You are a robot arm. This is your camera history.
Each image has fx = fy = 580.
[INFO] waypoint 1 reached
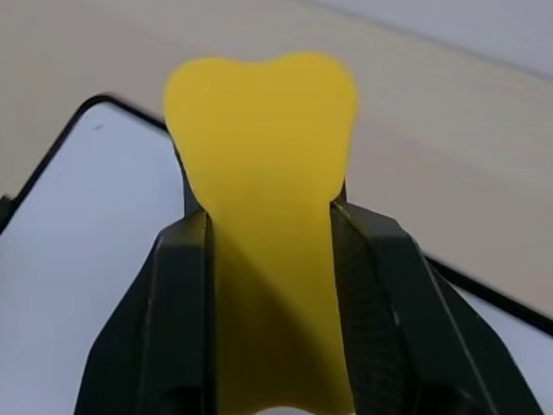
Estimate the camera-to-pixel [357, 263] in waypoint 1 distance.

86 mm.

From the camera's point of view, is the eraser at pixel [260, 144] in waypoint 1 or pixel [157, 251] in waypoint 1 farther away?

The eraser at pixel [260, 144] in waypoint 1.

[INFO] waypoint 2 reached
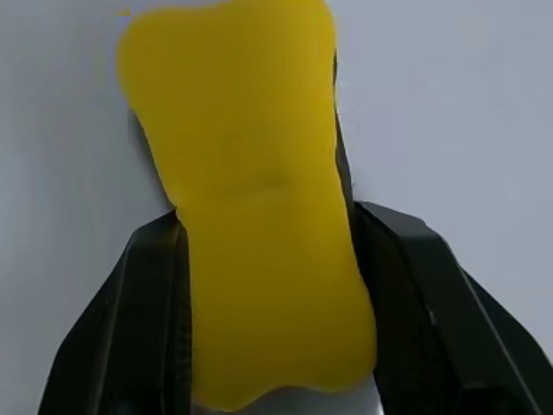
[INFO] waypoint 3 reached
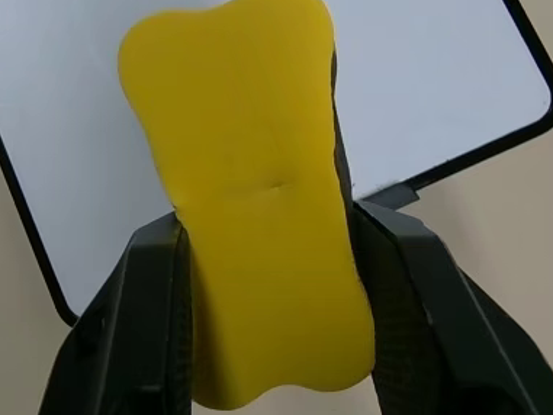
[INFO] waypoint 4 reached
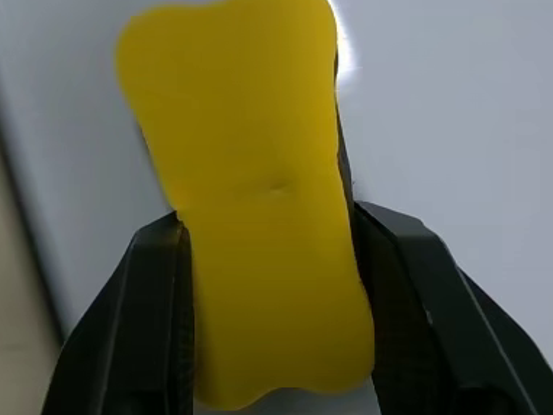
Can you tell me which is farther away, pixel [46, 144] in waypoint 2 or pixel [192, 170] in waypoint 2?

Pixel [46, 144] in waypoint 2.

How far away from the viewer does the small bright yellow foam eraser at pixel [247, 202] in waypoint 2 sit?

88 mm.

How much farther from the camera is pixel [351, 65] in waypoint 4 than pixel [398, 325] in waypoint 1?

39 mm.

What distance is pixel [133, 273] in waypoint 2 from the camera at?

75 mm.

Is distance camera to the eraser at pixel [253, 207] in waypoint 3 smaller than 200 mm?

Yes.

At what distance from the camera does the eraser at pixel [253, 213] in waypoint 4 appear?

86 mm.

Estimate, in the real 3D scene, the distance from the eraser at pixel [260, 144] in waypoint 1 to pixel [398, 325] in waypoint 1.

44 mm.

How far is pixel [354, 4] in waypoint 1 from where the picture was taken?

598 mm.

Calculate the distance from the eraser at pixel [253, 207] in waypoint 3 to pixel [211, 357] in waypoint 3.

23 mm.

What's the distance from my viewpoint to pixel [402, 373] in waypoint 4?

77 mm.

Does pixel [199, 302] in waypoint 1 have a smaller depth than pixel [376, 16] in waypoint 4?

Yes.

